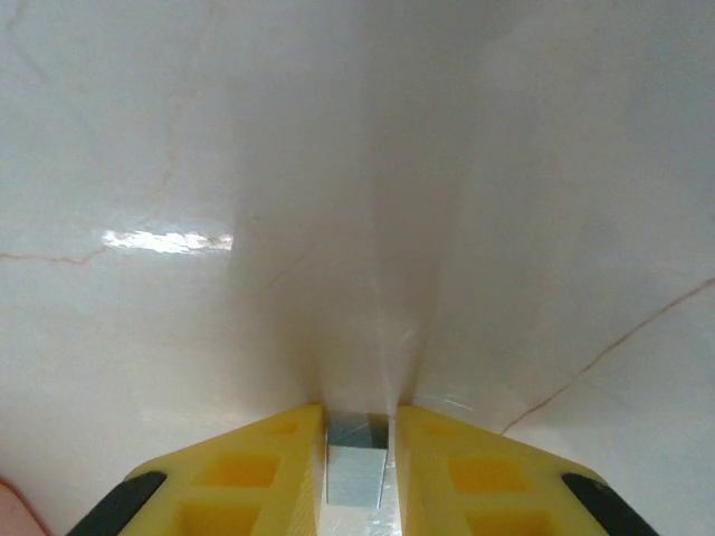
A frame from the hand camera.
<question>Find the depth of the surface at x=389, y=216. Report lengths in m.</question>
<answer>0.062</answer>
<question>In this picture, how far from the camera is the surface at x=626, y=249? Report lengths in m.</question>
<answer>0.063</answer>
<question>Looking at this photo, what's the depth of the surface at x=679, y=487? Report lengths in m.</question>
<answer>0.099</answer>
